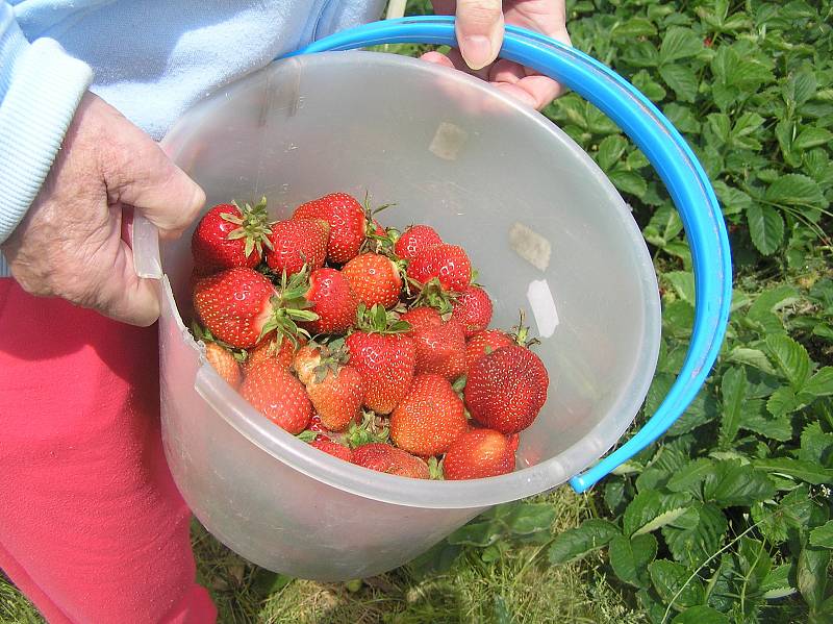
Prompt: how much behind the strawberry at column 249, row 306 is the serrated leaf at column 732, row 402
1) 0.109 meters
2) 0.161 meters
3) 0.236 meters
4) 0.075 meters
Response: 2) 0.161 meters

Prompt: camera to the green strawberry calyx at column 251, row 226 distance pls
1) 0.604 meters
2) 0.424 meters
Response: 1) 0.604 meters

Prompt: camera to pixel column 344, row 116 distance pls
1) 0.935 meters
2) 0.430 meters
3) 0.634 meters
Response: 3) 0.634 meters

